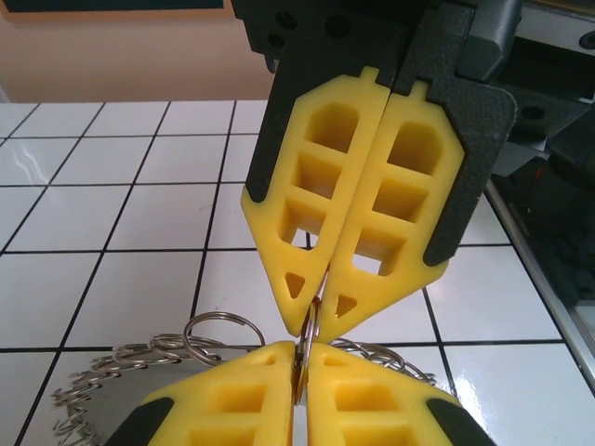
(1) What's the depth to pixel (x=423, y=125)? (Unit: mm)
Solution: It's 82 millimeters away.
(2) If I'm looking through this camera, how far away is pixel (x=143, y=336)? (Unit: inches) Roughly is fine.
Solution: 12 inches, roughly.
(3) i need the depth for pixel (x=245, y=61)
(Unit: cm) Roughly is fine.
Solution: Maybe 57 centimeters.
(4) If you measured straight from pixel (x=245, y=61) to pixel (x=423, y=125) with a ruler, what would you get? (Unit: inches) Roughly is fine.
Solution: ~22 inches
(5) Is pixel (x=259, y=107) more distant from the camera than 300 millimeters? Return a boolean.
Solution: true
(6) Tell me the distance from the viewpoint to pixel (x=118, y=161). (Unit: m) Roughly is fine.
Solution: About 0.46 meters.
